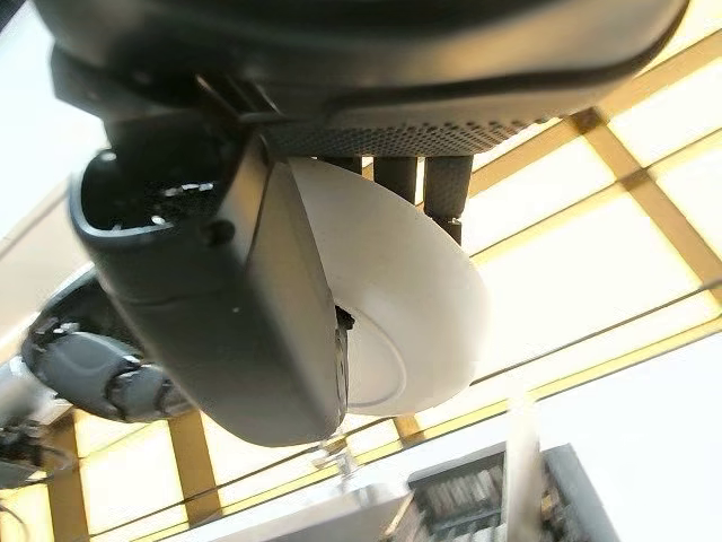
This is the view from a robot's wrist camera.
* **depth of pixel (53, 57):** 4 cm
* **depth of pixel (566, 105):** 5 cm
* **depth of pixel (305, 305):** 6 cm
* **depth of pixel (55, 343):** 23 cm
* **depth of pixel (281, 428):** 8 cm
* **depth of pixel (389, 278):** 11 cm
